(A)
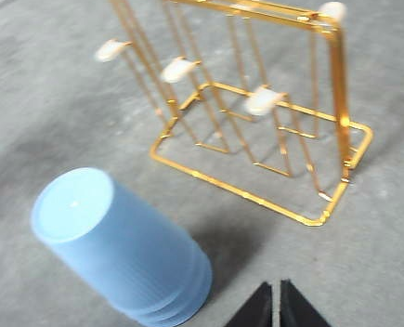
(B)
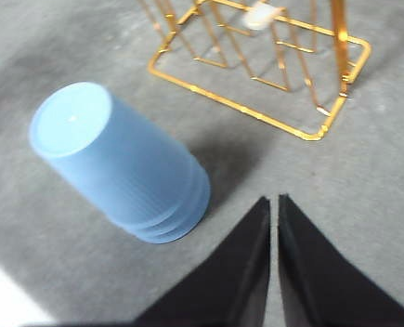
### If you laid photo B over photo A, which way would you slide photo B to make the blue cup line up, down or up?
down

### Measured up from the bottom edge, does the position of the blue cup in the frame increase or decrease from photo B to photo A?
decrease

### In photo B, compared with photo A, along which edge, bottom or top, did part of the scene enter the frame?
bottom

